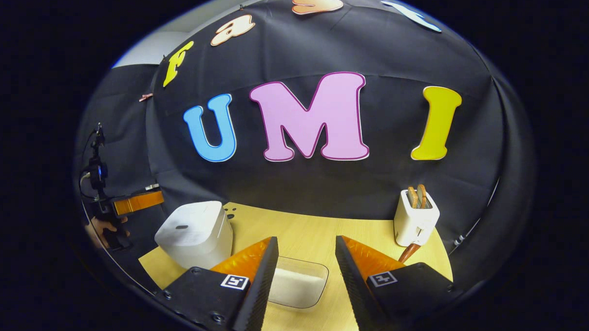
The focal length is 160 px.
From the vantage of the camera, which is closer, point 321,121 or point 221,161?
point 321,121

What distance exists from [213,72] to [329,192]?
70.9cm

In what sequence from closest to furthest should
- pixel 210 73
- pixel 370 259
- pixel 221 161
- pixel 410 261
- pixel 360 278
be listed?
pixel 360 278, pixel 370 259, pixel 410 261, pixel 210 73, pixel 221 161

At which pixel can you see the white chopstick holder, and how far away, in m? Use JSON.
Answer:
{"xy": [415, 222], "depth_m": 0.337}

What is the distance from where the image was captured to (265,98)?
450 millimetres

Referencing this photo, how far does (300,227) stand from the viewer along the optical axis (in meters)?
0.633

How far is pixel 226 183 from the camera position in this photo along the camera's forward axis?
721 mm

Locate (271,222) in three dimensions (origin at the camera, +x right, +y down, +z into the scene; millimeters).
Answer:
(-112, 306, 696)

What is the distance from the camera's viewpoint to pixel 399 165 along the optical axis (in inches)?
17.74

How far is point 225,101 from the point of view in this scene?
490 mm

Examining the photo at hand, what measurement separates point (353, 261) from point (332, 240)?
0.505m

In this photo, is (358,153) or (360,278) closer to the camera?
(360,278)

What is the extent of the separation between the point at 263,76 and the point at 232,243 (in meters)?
0.685

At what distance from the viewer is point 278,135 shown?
504mm

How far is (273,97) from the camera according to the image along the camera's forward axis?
0.442 m

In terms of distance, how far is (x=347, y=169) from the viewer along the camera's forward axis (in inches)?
20.15

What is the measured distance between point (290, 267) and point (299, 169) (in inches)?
15.26

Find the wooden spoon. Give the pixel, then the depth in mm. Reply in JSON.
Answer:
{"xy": [408, 253], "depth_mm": 216}

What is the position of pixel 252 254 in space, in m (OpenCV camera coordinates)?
(-0.035, 0.081, 0.103)
